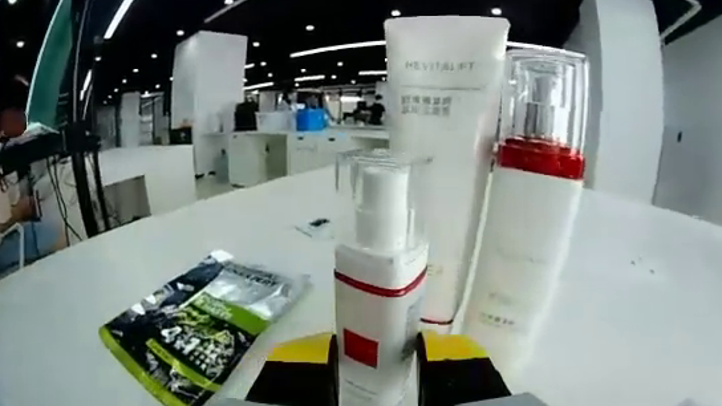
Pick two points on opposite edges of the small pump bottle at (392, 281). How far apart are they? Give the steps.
True span ~ 3.0 cm
Edge pixels: (335, 281), (424, 281)
Apparent span = 424 - 335 = 89 px
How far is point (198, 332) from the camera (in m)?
0.149
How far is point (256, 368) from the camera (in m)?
0.134
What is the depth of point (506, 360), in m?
0.111
